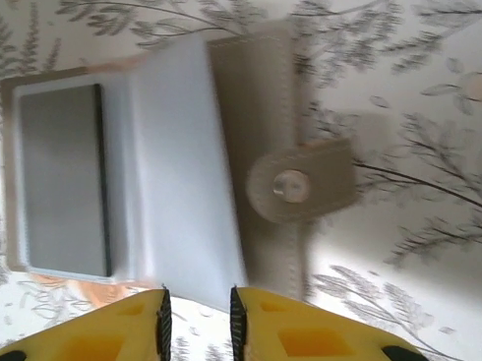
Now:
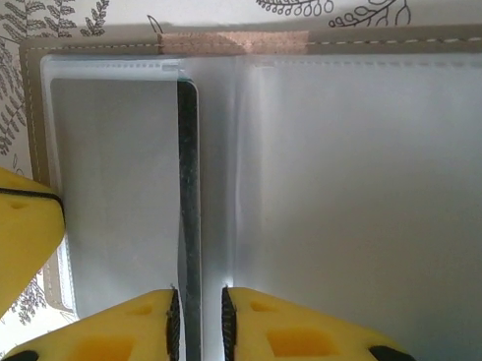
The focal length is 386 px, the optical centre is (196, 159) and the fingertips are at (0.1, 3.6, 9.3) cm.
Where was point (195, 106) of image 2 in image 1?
[102, 97]
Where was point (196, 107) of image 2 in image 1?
[103, 98]
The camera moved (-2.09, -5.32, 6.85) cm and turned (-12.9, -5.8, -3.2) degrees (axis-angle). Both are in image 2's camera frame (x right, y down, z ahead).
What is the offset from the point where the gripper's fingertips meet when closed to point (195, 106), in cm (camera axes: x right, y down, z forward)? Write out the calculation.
Same point in image 1: (102, 97)
Lens distortion: small
Without the rotation = (102, 97) rotated by (12.9, 5.8, 3.2) degrees = (144, 1)
Shift in y = 1 − 106 = -105 px
Pixels from centre = 1 − 159 = -158 px
Depth = (focal length × move down − pixels from centre × move ahead) / shift = (386 × (-5.32) − (-158) × 6.85) / (-105) = (-2053.52 − (-1082.3)) / (-105) = -971.22 / (-105) = 9.2 cm
Right of the camera = (x − centre x) × depth / focal length = (195 − 196) × 9.2 / 386 = 0.0 cm
Down from the camera = (y − centre y) × depth / focal length = (106 − 159) × 9.2 / 386 = -1.3 cm
From the fingertips = (right, down, depth) − fingertips = (0.0, -1.3, 9.2) − (0.1, 3.6, 9.3) = (-0.1, -4.9, -0.1) cm
Would closing now pinch that exact spot? no
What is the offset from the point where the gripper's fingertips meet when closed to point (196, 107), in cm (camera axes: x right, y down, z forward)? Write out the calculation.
Same point in image 1: (103, 98)
Lens distortion: small
Without the rotation = (103, 98) rotated by (12.9, 5.8, 3.2) degrees = (145, 2)
Shift in y = 2 − 107 = -105 px
Pixels from centre = 2 − 159 = -157 px
Depth = (focal length × move down − pixels from centre × move ahead) / shift = (386 × (-5.32) − (-157) × 6.85) / (-105) = (-2053.52 − (-1075.45)) / (-105) = -978.07 / (-105) = 9.3 cm
Right of the camera = (x − centre x) × depth / focal length = (196 − 196) × 9.3 / 386 = 0.0 cm
Down from the camera = (y − centre y) × depth / focal length = (107 − 159) × 9.3 / 386 = -1.3 cm
From the fingertips = (right, down, depth) − fingertips = (0.0, -1.3, 9.3) − (0.1, 3.6, 9.3) = (-0.1, -4.9, 0.0) cm
Would closing now pinch that exact spot? no
